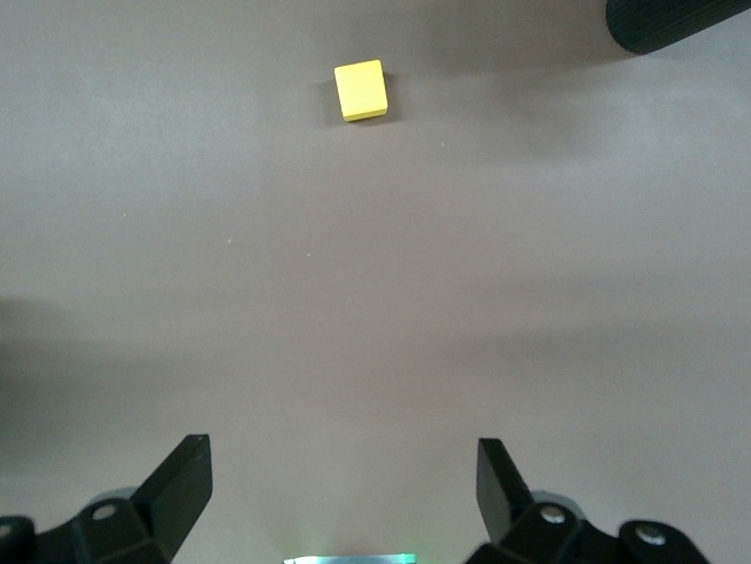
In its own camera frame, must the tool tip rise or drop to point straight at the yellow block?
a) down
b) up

b

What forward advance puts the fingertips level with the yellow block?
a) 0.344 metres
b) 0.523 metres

a

